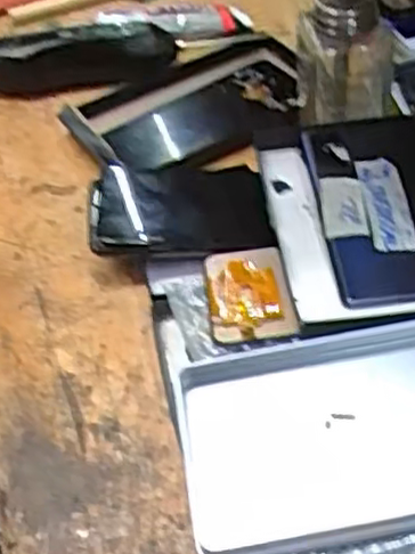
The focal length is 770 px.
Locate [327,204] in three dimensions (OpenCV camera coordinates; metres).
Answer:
(0.070, -0.041, 0.459)

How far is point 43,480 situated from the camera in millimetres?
383

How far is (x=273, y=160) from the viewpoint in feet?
1.670

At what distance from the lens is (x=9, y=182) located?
0.553 meters

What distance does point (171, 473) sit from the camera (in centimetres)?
37.9

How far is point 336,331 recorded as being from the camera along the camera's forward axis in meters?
0.371

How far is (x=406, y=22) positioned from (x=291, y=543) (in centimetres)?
43.4

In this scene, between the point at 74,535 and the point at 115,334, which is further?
the point at 115,334

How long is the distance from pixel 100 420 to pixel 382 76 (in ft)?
0.902

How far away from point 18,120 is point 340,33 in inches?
9.86

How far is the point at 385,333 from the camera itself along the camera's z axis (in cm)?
37.6

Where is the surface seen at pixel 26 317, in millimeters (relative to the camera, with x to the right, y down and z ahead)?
(-106, 25, 467)

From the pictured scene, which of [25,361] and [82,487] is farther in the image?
[25,361]

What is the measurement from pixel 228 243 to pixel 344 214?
68 millimetres

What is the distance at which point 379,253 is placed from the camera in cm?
42.3

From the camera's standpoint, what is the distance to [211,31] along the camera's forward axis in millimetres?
630

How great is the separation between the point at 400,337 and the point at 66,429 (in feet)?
0.588

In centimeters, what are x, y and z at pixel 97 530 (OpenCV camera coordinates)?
(-5.3, 12.1, 36.1)

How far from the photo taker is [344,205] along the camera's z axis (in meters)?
0.451

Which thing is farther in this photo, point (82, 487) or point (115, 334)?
point (115, 334)

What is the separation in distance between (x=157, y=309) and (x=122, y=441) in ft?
0.282
